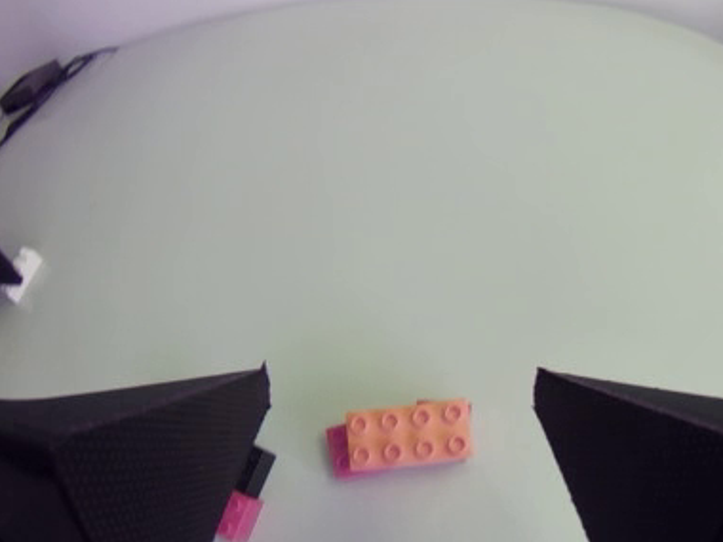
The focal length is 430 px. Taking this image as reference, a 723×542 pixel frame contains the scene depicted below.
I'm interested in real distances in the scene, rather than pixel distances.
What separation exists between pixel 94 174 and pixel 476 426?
55.1 cm

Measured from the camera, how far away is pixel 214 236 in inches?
14.58

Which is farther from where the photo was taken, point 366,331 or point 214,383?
point 366,331

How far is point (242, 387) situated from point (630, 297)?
0.266 metres

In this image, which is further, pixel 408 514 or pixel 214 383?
pixel 408 514

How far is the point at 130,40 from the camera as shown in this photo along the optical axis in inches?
31.84

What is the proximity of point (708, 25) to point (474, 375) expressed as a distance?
27.99 inches

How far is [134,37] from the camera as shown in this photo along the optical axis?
0.796 metres

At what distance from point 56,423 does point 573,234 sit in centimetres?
32.2

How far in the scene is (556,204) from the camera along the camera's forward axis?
313mm

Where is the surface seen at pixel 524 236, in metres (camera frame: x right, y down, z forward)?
(0.119, -0.025, 0.303)

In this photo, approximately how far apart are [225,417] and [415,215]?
0.878ft

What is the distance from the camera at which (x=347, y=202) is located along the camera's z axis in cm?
35.8

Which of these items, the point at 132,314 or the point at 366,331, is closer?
the point at 366,331

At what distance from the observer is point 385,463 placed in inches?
7.93

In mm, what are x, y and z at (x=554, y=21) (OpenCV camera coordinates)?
(258, -348, 484)

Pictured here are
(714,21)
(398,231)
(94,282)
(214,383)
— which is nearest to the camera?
(214,383)

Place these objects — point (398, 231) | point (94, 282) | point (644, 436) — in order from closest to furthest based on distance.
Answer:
point (644, 436)
point (398, 231)
point (94, 282)

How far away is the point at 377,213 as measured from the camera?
34.3cm

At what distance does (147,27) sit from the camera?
2.520ft

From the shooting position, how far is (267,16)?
2.190 ft

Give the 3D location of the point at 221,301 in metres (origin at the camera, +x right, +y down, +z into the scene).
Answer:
(-0.111, 0.024, 0.329)

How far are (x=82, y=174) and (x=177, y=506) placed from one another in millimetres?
595
